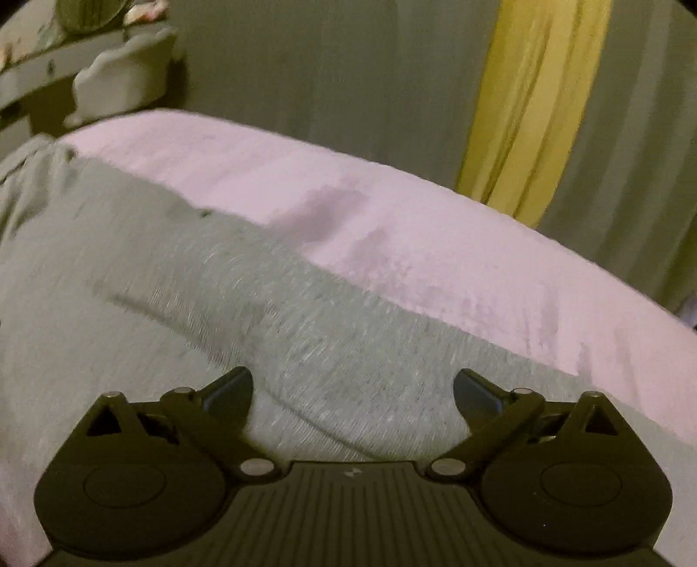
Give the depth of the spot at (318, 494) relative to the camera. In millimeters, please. Depth: 48mm.
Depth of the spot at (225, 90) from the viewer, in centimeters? 98.8cm, roughly.
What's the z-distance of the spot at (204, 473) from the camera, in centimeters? The depth is 5.0cm.
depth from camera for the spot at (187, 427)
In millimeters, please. 67mm, roughly.
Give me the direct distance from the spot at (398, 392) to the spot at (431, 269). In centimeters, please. Roughly 10.3cm in a straight line.
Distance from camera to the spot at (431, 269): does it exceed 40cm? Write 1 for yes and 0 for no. 0
